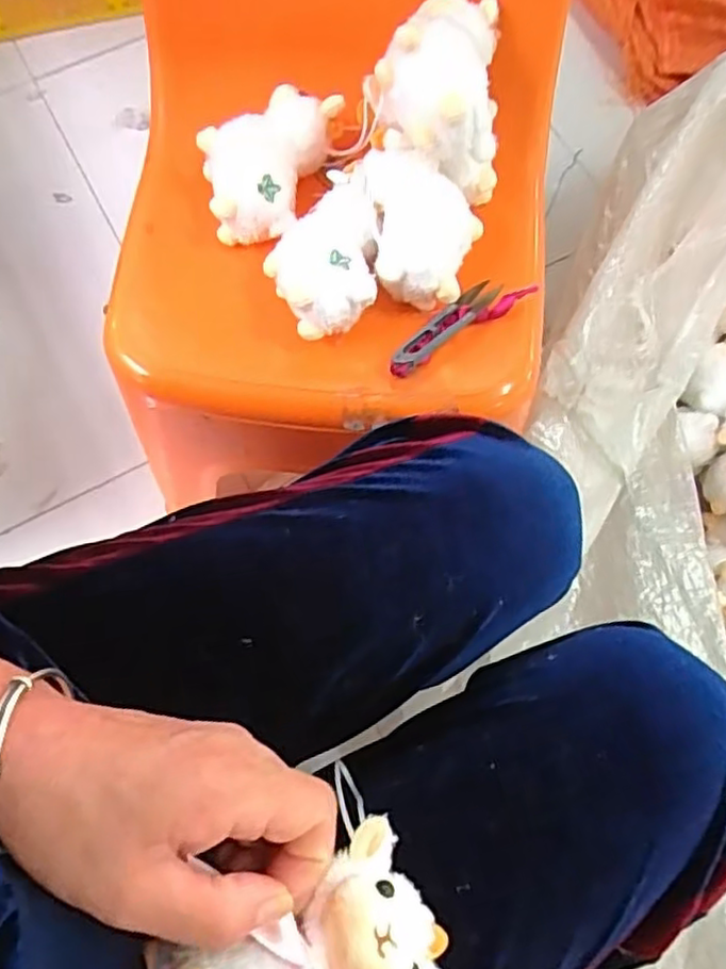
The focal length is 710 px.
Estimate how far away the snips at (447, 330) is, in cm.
50.7
